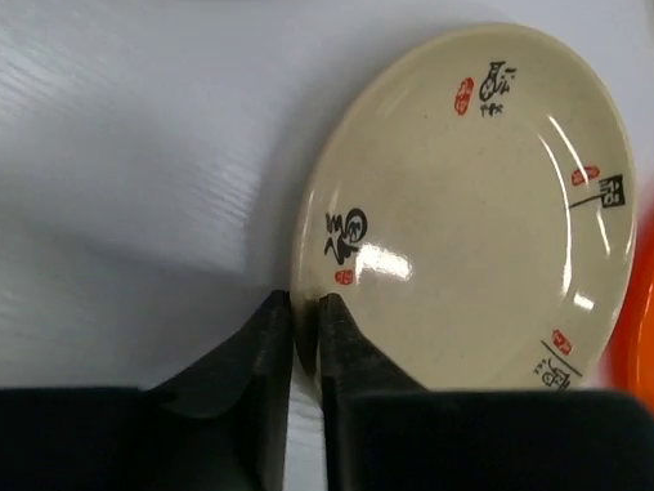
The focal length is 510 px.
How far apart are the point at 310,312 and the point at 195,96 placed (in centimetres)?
6.4

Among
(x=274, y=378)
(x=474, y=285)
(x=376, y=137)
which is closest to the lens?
(x=274, y=378)

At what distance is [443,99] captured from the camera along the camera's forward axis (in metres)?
0.150

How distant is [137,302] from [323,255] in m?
0.051

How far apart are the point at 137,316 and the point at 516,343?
133 millimetres

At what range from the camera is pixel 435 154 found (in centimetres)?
15.5

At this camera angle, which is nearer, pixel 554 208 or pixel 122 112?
pixel 122 112

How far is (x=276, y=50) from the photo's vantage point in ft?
0.441

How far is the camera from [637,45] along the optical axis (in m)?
0.203

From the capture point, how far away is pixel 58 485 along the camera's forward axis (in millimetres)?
31

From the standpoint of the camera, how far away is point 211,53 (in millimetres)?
127

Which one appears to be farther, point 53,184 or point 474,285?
point 474,285

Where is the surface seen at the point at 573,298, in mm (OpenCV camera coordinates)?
(95, 20, 193)

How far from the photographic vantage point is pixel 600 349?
19.2cm

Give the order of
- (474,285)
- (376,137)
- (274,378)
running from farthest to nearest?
1. (474,285)
2. (376,137)
3. (274,378)

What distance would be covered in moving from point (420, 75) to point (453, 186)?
0.037 metres

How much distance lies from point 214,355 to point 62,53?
2.97 inches

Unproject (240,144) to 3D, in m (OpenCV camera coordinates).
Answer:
(-0.023, -0.027, 0.134)

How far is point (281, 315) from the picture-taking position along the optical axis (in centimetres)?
12.7

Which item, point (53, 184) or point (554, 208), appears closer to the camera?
point (53, 184)

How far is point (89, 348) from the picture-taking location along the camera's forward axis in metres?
0.124

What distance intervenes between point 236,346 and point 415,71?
90 mm

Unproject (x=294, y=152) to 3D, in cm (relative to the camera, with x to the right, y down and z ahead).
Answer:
(-0.9, -2.6, 14.1)
